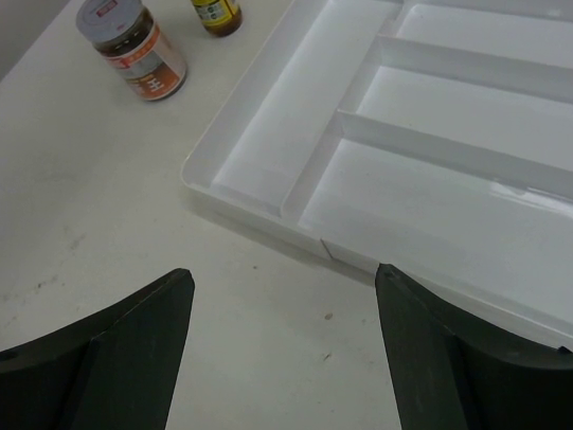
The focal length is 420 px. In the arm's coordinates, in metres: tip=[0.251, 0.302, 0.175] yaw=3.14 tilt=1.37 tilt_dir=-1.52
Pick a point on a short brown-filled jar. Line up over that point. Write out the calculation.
Short brown-filled jar: pixel (122, 30)
Going straight down, the gripper lands at: (354, 353)
Gap right in the image ≈ -0.166 m
Gap up in the image ≈ 0.266 m
Image right, in the arm's axes = (cos(yaw), sin(yaw)) = (cos(3.14), sin(3.14)) = (-1.000, 0.002)
Image up, in the arm's axes = (-sin(yaw), cos(yaw)) = (-0.002, -1.000)
Move = gap right × image right + gap up × image up = -0.166 × (-1.000, 0.002) + 0.266 × (-0.002, -1.000) = (0.165, -0.266) m
Target = tip + move = (0.251, 0.302) + (0.165, -0.266) = (0.416, 0.036) m
Length of the move = √(0.165² + (-0.266)²) = 0.313 m
Already lined up (within 0.02 m)? 0.313 ≥ 0.02, so no
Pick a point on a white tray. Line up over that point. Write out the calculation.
White tray: pixel (435, 125)
Going straight down, the gripper lands at: (354, 353)
Gap right in the image ≈ 0.080 m
Gap up in the image ≈ 0.170 m
Image right, in the arm's axes = (cos(yaw), sin(yaw)) = (cos(3.14), sin(3.14)) = (-1.000, 0.002)
Image up, in the arm's axes = (-sin(yaw), cos(yaw)) = (-0.002, -1.000)
Move = gap right × image right + gap up × image up = 0.080 × (-1.000, 0.002) + 0.170 × (-0.002, -1.000) = (-0.080, -0.170) m
Target = tip + move = (0.251, 0.302) + (-0.080, -0.170) = (0.171, 0.132) m
Length of the move = √((-0.080)² + (-0.170)²) = 0.188 m
Already lined up (within 0.02 m)? 0.188 ≥ 0.02, so no
